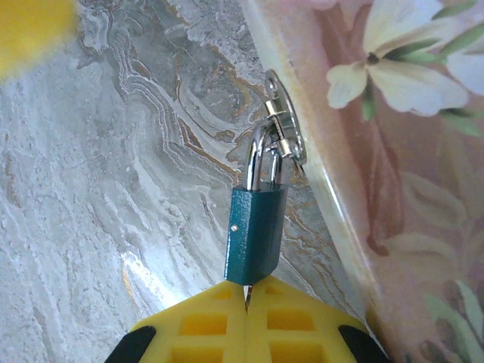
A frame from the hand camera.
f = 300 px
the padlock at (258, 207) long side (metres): 0.043
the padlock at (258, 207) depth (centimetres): 7.5
